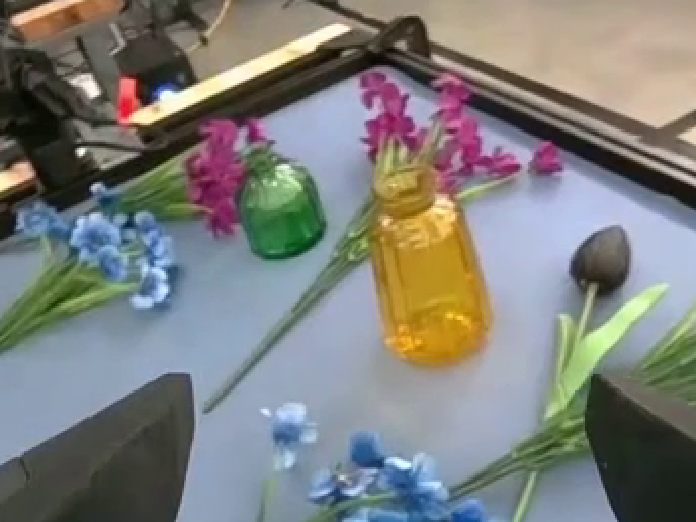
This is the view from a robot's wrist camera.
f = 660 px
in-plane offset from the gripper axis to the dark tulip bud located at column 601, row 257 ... Right 140 mm and down 60 mm.
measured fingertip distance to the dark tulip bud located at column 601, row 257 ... 312 mm.
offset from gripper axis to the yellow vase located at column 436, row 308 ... Right 39 mm and down 79 mm.
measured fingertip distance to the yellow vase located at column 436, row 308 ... 256 mm.
